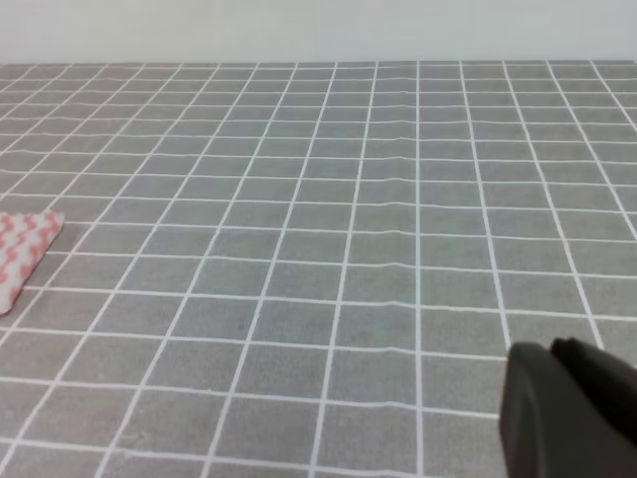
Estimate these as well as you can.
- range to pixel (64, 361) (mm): 323
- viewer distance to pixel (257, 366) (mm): 315
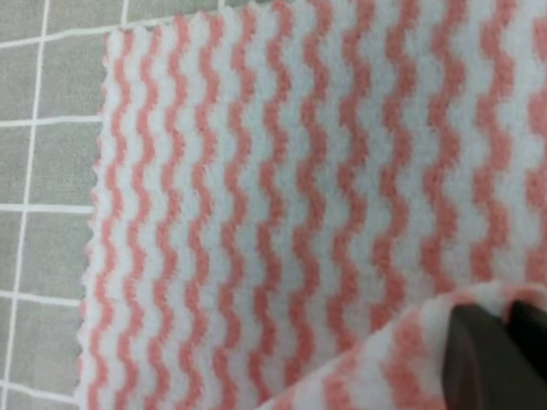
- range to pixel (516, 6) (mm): 177
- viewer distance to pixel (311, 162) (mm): 198
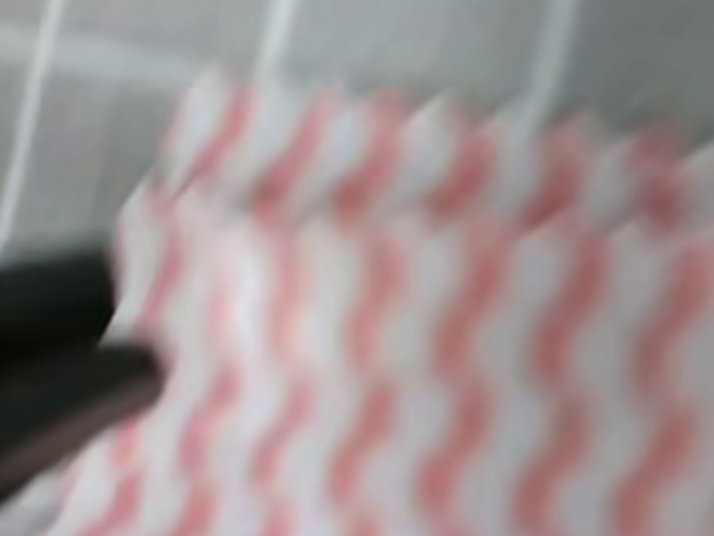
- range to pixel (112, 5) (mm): 253
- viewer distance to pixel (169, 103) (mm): 244
